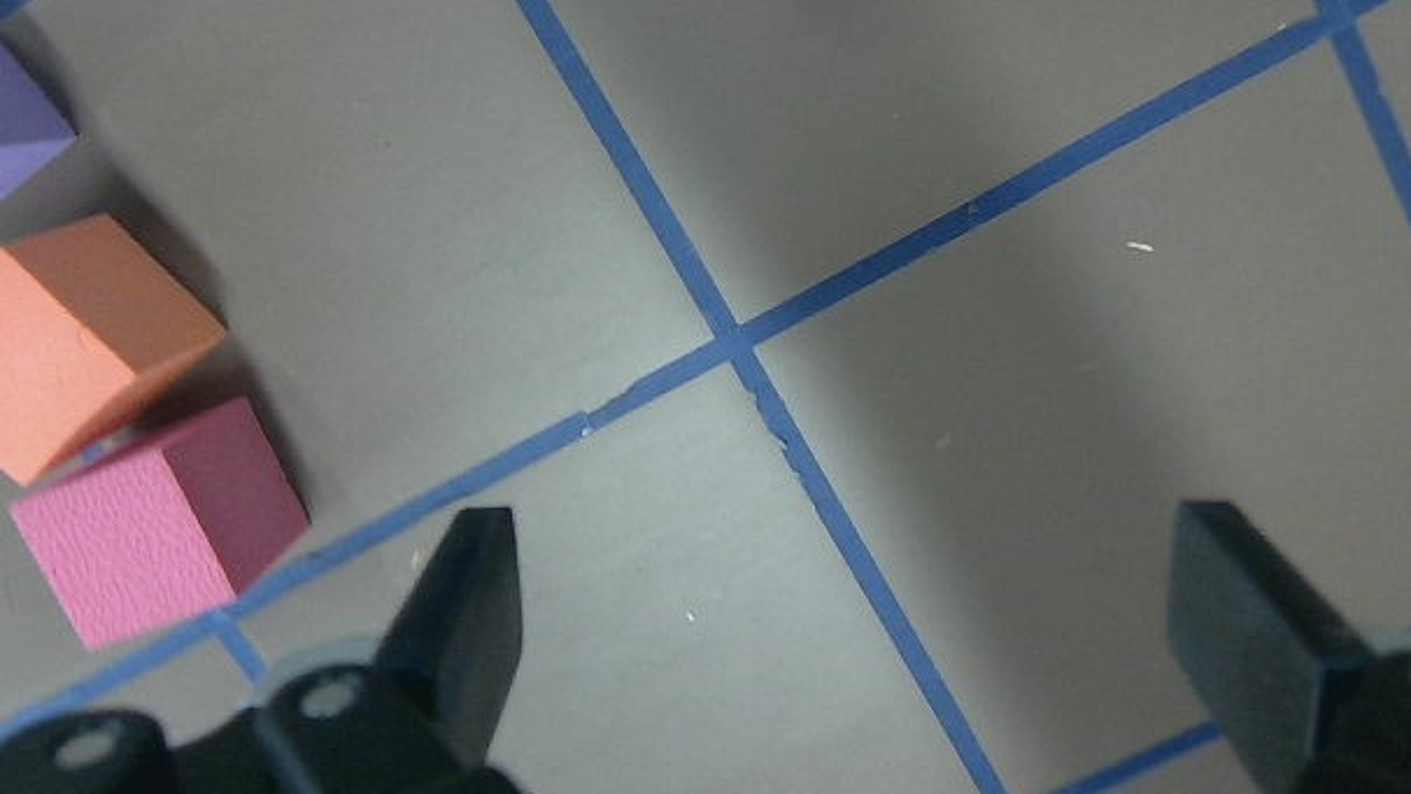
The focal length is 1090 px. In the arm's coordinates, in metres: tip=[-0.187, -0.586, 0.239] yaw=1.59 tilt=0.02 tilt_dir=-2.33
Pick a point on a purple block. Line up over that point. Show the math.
Purple block: at (33, 129)
Where the gripper would land: (818, 236)
Error right in the image ≈ -0.272 m
Error up in the image ≈ 0.044 m
Image right, in the arm's axes = (cos(yaw), sin(yaw)) = (cos(1.59), sin(1.59)) = (-0.019, 1.000)
Image up, in the arm's axes = (-sin(yaw), cos(yaw)) = (-1.000, -0.019)
Move = error right × image right + error up × image up = -0.272 × (-0.019, 1.000) + 0.044 × (-1.000, -0.019) = (-0.039, -0.273) m
Goal = tip + move = (-0.187, -0.586) + (-0.039, -0.273) = (-0.226, -0.859) m
Distance to move = √((-0.039)² + (-0.273)²) = 0.276 m
Lined up to begin with (within 0.02 m)? 0.276 ≥ 0.02, so no
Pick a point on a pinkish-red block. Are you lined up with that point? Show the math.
Pinkish-red block: at (152, 536)
Where the gripper would land: (818, 236)
Error right in the image ≈ -0.227 m
Error up in the image ≈ -0.091 m
Image right, in the arm's axes = (cos(yaw), sin(yaw)) = (cos(1.59), sin(1.59)) = (-0.019, 1.000)
Image up, in the arm's axes = (-sin(yaw), cos(yaw)) = (-1.000, -0.019)
Move = error right × image right + error up × image up = -0.227 × (-0.019, 1.000) + (-0.091) × (-1.000, -0.019) = (0.095, -0.225) m
Goal = tip + move = (-0.187, -0.586) + (0.095, -0.225) = (-0.092, -0.811) m
Distance to move = √(0.095² + (-0.225)²) = 0.244 m
Lined up (within 0.02 m)? 0.244 ≥ 0.02, so no
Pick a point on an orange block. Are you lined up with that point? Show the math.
Orange block: at (101, 331)
Where the gripper would land: (818, 236)
Error right in the image ≈ -0.236 m
Error up in the image ≈ -0.020 m
Image right, in the arm's axes = (cos(yaw), sin(yaw)) = (cos(1.59), sin(1.59)) = (-0.019, 1.000)
Image up, in the arm's axes = (-sin(yaw), cos(yaw)) = (-1.000, -0.019)
Move = error right × image right + error up × image up = -0.236 × (-0.019, 1.000) + (-0.020) × (-1.000, -0.019) = (0.024, -0.236) m
Goal = tip + move = (-0.187, -0.586) + (0.024, -0.236) = (-0.163, -0.822) m
Distance to move = √(0.024² + (-0.236)²) = 0.237 m
Lined up (within 0.02 m)? 0.237 ≥ 0.02, so no
